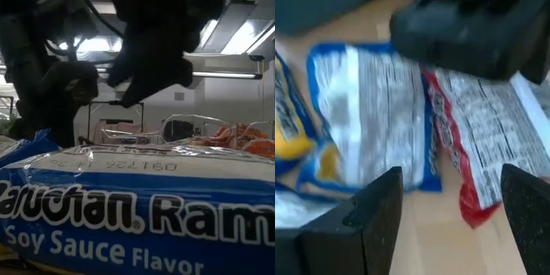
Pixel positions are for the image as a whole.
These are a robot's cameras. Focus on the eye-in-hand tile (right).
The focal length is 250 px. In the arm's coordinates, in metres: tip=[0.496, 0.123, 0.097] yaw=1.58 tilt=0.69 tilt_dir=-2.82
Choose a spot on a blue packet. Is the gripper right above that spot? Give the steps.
Blue packet: pixel (374, 107)
Going straight down, the gripper lands at: (471, 195)
Offset right in the image ≈ -0.066 m
Offset up in the image ≈ 0.064 m
Image right, in the arm's axes = (cos(yaw), sin(yaw)) = (cos(1.58), sin(1.58)) = (-0.009, 1.000)
Image up, in the arm's axes = (-sin(yaw), cos(yaw)) = (-1.000, -0.009)
Move = offset right × image right + offset up × image up = -0.066 × (-0.009, 1.000) + 0.064 × (-1.000, -0.009) = (-0.063, -0.067) m
Goal = tip + move = (0.496, 0.123) + (-0.063, -0.067) = (0.433, 0.056) m
Distance to move = √((-0.063)² + (-0.067)²) = 0.092 m
Lined up (within 0.02 m)? 0.092 ≥ 0.02, so no
